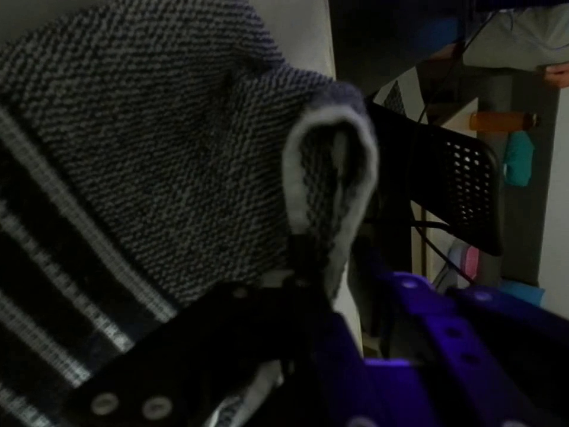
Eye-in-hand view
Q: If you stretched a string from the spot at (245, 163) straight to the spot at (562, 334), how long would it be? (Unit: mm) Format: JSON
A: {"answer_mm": 112}
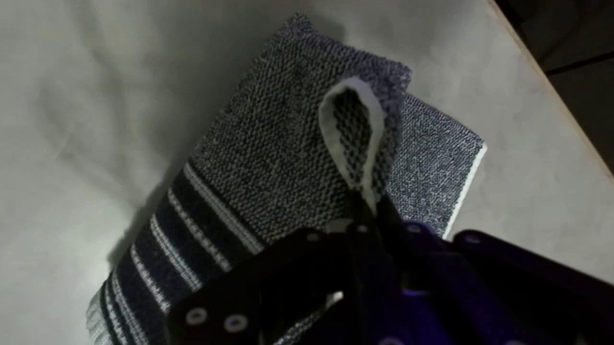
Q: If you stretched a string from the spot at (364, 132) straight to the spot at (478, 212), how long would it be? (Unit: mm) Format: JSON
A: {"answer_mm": 262}
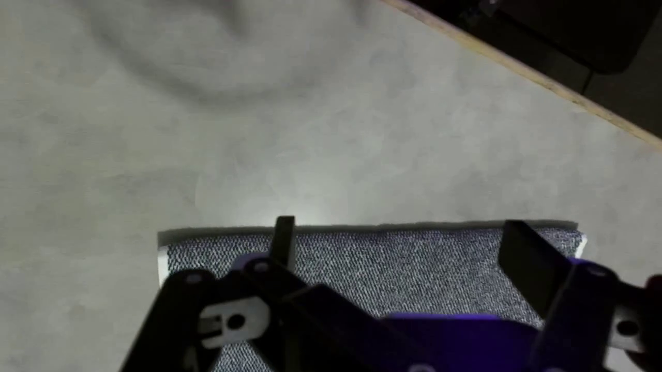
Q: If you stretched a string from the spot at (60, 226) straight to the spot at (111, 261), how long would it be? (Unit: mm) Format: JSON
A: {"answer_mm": 48}
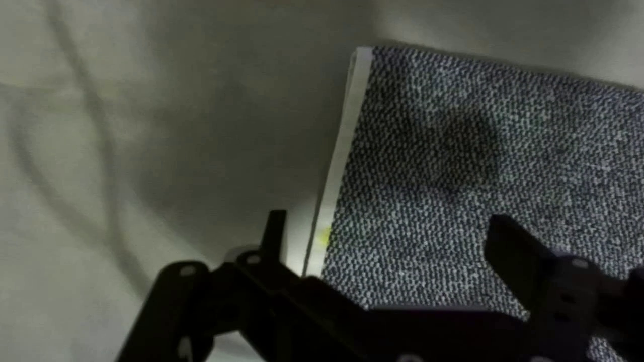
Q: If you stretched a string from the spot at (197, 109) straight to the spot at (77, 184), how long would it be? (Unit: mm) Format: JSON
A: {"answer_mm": 74}
